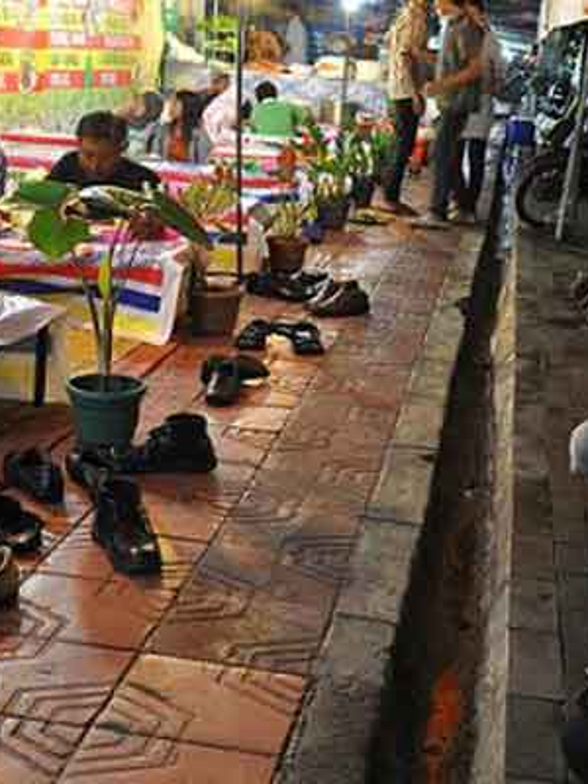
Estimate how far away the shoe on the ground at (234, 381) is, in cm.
669.9
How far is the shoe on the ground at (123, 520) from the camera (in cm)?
461.7
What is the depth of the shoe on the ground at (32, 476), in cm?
508.6
